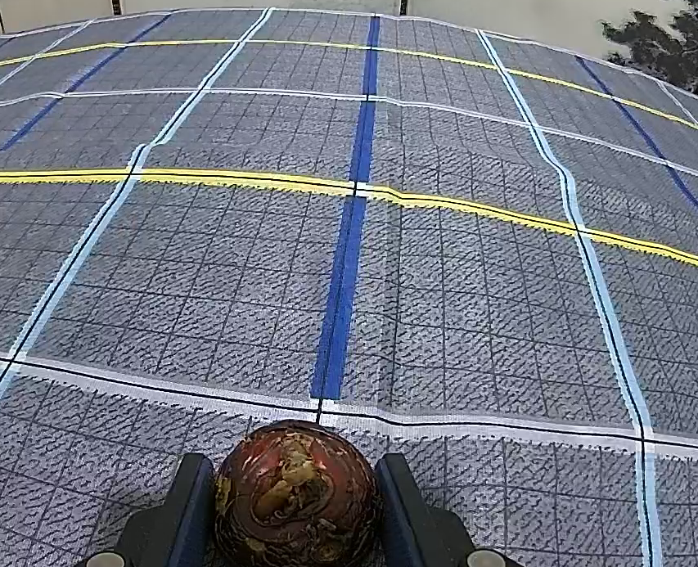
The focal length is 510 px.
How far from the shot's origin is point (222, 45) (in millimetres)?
364

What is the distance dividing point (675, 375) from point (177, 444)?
0.570 feet

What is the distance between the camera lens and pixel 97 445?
12.2cm

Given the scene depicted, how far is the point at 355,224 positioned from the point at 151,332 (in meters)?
0.09

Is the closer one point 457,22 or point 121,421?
point 121,421

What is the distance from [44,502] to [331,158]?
0.620 ft

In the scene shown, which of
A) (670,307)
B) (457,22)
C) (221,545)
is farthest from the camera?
(457,22)

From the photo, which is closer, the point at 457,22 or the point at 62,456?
the point at 62,456

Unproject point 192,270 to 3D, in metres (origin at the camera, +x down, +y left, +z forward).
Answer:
(-0.005, 0.056, 0.174)

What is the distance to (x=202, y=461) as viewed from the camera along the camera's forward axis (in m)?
0.10

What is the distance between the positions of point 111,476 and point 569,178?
0.819 ft

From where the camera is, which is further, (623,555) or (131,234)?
(131,234)

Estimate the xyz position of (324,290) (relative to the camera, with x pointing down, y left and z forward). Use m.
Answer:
(0.003, 0.008, 0.171)

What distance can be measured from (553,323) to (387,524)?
10.5 centimetres

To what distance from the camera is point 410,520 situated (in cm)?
8.6

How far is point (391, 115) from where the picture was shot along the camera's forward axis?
10.86 inches

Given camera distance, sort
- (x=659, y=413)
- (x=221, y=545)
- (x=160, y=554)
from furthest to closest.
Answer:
1. (x=659, y=413)
2. (x=221, y=545)
3. (x=160, y=554)

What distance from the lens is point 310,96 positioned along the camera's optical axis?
0.951 ft

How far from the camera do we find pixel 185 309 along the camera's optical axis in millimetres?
161

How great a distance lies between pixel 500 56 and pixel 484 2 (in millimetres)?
389

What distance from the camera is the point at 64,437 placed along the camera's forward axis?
0.12 m

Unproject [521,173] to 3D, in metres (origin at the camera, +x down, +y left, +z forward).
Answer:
(-0.058, -0.089, 0.245)

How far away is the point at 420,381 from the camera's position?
0.15 meters
